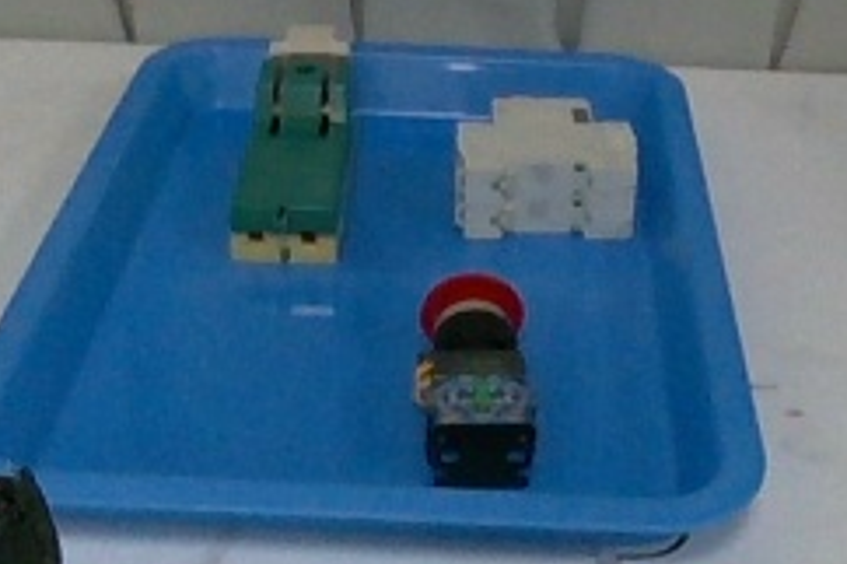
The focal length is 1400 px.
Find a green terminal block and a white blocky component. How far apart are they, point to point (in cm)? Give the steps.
Green terminal block: pixel (285, 218), depth ≈ 57.1 cm
White blocky component: pixel (544, 166), depth ≈ 59.1 cm
Offset in the image plane ≈ 10.9 cm
Depth offset = 59.1 - 57.1 = 2.0 cm
Distance = √(offset in the image plane² + depth offset²) = √(10.9² + 2.0²) = 11.1 cm
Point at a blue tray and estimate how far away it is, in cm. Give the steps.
Location: (169, 383)
Edge pixels: (28, 268), (730, 307)
Size in pixels = √((730 - 28)² + (307 - 268)²) = 703 px
True size ≈ 26.1 cm
Distance from the camera = focal length · true size / size in pixels = 1400 · 26.1 / 703 = 52.0 cm
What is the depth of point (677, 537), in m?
0.43
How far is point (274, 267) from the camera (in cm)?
58.2
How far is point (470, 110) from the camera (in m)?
0.70
